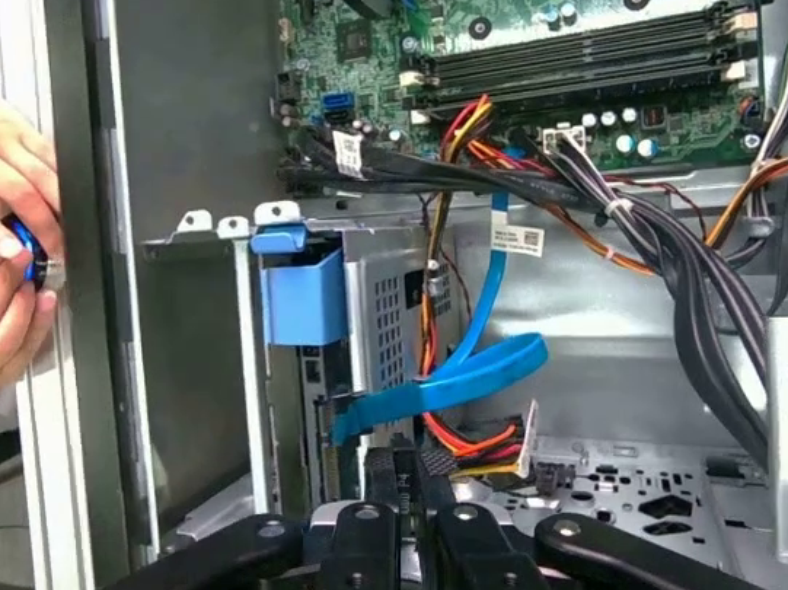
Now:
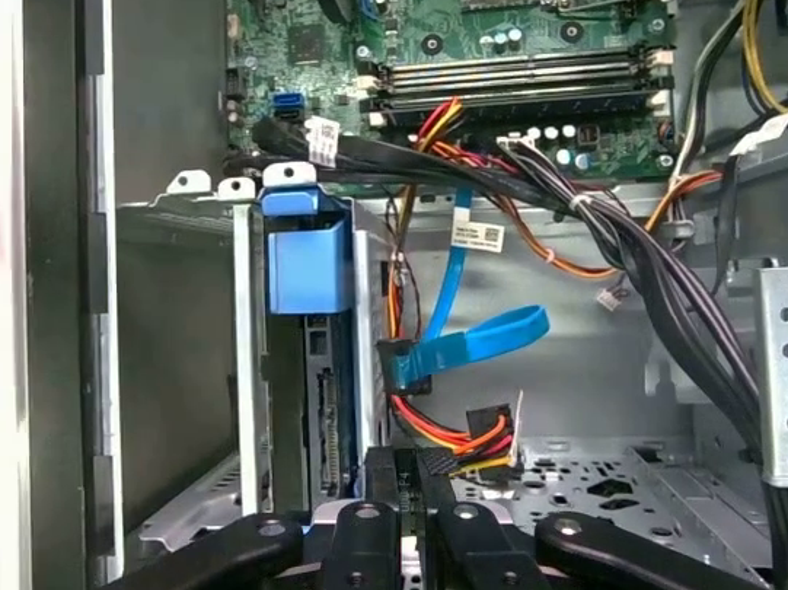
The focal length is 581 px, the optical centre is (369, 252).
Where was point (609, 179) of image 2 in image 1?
[682, 165]
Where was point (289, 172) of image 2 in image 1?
[276, 211]
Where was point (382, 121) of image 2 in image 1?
[424, 119]
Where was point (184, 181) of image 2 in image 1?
[191, 220]
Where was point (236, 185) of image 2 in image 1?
[233, 224]
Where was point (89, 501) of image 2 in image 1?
[128, 501]
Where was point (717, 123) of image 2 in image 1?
out of view
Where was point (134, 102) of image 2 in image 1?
[168, 135]
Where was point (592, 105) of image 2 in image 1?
[654, 85]
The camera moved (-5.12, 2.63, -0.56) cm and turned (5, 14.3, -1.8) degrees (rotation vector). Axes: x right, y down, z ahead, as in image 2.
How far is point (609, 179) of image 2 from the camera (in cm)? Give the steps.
Match in image 1: (682, 165)
Lens distortion: small
Without the rotation = (682, 165) rotated by (-5, -14.3, 1.8) degrees = (514, 229)
Parallax in x = 514 − 609 = -95 px
Pixels from centre = 514 − 369 = 145 px
Depth = (focal length × move right − pixels from centre × move ahead) ÷ parallax = (581 × (-5.12) − 145 × (-0.56)) ÷ (-95) = (-2974.72 − (-81.2)) ÷ (-95) = -2893.52 ÷ (-95) = 30.5 cm
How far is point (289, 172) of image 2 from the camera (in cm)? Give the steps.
Match in image 1: (276, 211)
Lens distortion: small
Without the rotation = (276, 211) rotated by (-5, -14.3, 1.8) degrees = (119, 255)
Parallax in x = 119 − 289 = -170 px
Pixels from centre = 119 − 369 = -250 px
Depth = (focal length × move right − pixels from centre × move ahead) ÷ parallax = (581 × (-5.12) − (-250) × (-0.56)) ÷ (-170) = (-2974.72 − 140) ÷ (-170) = -3114.72 ÷ (-170) = 18.3 cm
